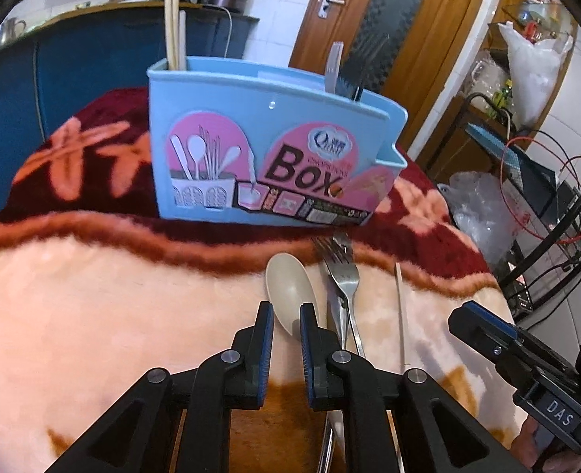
(1) Could you tell me how far apart the blanket at pixel (97, 292) and the single chopstick at pixel (401, 312) really are?
(1) 183.4 cm (2) 20.4 cm (3) 88.2 cm (4) 42.4 cm
Solution: 2
(2) I want to know how far point (278, 346) is from the camera.
(1) 12.4 cm (2) 8.7 cm (3) 17.7 cm
Solution: 1
(3) How much more depth does point (453, 260) have than the single chopstick at pixel (401, 312)?
(1) 1.3 cm (2) 2.9 cm (3) 13.8 cm (4) 6.3 cm
Solution: 4
(4) Is the distance from the camera to the blanket at pixel (97, 292) smaller than the distance from the camera to point (464, 179)?
(1) No (2) Yes
Solution: 2
(5) What's the distance from my viewpoint to point (295, 112)?
(1) 12.0 cm (2) 4.4 cm (3) 7.2 cm
Solution: 1
(6) Tell me if point (349, 389) is farther away than the blue utensil box at pixel (263, 146).
(1) Yes (2) No
Solution: 2
(7) Distance of point (257, 166) from the lens?
(1) 9.6 cm (2) 14.3 cm
Solution: 2
